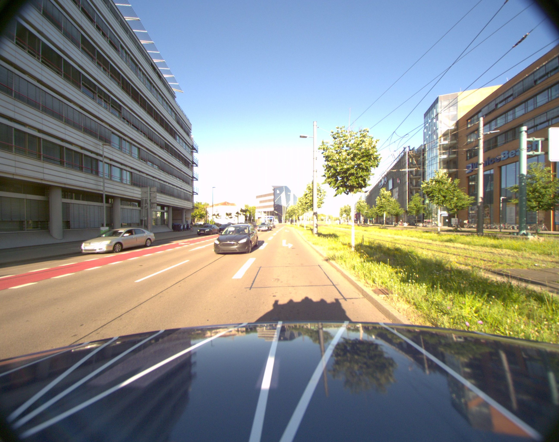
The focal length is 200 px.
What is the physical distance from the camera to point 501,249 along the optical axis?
36.4 ft

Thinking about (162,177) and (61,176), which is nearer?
(61,176)

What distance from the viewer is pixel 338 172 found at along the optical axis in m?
7.93

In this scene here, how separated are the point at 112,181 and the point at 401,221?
225 feet

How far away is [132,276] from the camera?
6.66m

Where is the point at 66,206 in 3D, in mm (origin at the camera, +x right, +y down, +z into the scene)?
(-17121, -1313, 15715)

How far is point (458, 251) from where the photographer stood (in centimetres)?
1105

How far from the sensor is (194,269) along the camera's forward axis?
737 cm

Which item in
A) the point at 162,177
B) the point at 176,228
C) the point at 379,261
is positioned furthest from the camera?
the point at 176,228

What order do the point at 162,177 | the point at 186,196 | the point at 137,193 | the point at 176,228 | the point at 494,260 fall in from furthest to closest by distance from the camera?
the point at 186,196, the point at 176,228, the point at 162,177, the point at 137,193, the point at 494,260

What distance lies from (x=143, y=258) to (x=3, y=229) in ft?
33.3

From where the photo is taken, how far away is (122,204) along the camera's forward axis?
2218 centimetres

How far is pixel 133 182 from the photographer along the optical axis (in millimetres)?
22143

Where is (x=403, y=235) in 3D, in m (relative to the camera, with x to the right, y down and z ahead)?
(12.43, 1.29, 19.79)

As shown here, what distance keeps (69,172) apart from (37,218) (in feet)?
12.6

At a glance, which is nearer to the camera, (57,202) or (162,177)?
(57,202)

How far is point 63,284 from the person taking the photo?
233 inches

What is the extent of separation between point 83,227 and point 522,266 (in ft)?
92.3

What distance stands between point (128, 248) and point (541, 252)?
75.0ft

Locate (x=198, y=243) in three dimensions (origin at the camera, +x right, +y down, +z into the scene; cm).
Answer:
(-697, 173, 1677)

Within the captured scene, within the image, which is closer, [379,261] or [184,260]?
[379,261]

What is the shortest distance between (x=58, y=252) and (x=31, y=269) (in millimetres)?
5102

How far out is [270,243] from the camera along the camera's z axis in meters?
15.1
